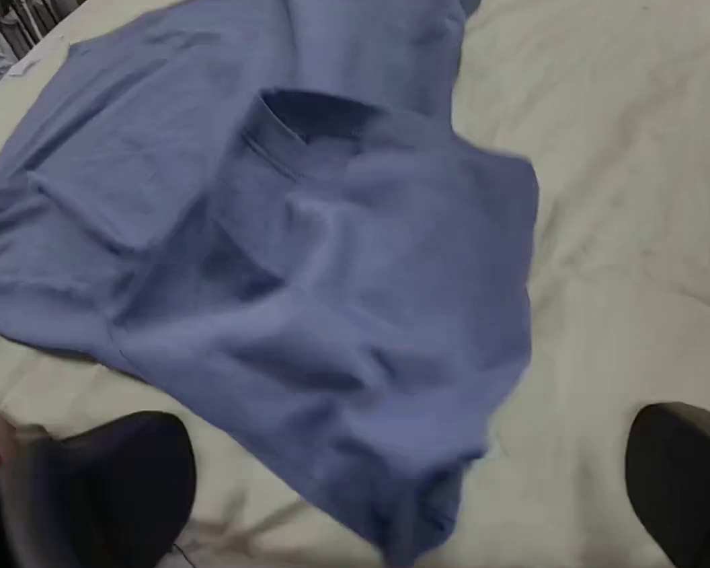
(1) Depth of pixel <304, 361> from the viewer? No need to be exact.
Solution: 0.14 meters
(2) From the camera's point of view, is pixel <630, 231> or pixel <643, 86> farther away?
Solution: pixel <643, 86>
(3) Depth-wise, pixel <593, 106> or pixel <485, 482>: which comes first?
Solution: pixel <485, 482>
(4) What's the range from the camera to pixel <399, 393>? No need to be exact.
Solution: 0.14 meters
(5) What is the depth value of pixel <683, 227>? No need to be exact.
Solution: 0.13 meters
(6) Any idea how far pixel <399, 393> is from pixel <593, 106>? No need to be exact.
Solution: 0.19 meters
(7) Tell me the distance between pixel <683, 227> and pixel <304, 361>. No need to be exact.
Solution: 0.18 meters
